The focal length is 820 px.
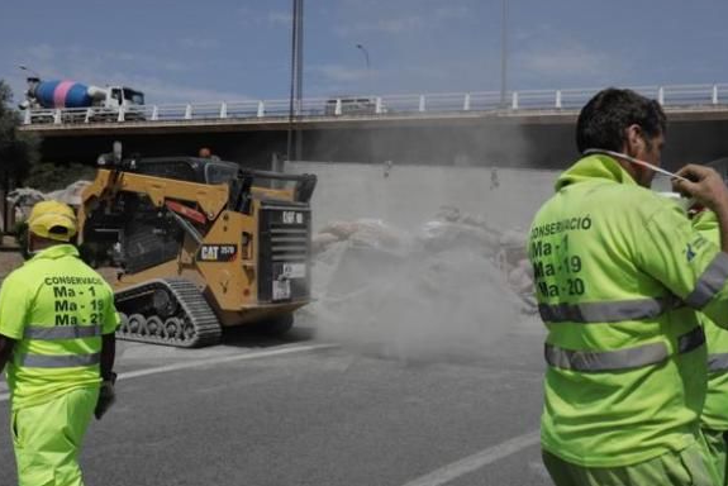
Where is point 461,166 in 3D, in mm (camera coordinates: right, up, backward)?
(2247, 1767, -18750)

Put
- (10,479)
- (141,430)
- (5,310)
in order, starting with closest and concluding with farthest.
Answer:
(5,310)
(10,479)
(141,430)

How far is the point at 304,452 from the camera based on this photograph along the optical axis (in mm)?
5734

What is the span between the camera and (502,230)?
55.1 ft

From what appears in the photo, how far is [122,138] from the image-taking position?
1450 inches

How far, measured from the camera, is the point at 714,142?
28198 mm

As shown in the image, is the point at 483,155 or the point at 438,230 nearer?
the point at 438,230

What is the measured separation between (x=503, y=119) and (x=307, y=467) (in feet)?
78.6

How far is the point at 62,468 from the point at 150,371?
5342 millimetres

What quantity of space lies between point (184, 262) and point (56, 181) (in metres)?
43.5

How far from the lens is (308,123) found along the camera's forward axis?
3061 cm

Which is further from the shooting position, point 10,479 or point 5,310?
point 10,479

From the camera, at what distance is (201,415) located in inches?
268

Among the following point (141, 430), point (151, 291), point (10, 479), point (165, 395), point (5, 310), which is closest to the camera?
point (5, 310)

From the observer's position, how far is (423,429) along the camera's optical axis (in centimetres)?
636

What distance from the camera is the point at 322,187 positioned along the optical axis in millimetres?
17680

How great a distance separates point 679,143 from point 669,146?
390 millimetres

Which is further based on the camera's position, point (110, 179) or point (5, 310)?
point (110, 179)

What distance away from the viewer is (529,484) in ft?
16.5

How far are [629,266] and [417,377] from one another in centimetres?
659

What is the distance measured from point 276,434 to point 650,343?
4.50m

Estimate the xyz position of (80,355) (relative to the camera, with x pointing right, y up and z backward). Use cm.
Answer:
(-126, -50, -370)

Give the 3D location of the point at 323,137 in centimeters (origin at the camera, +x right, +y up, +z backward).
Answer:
(-152, 401, -3095)
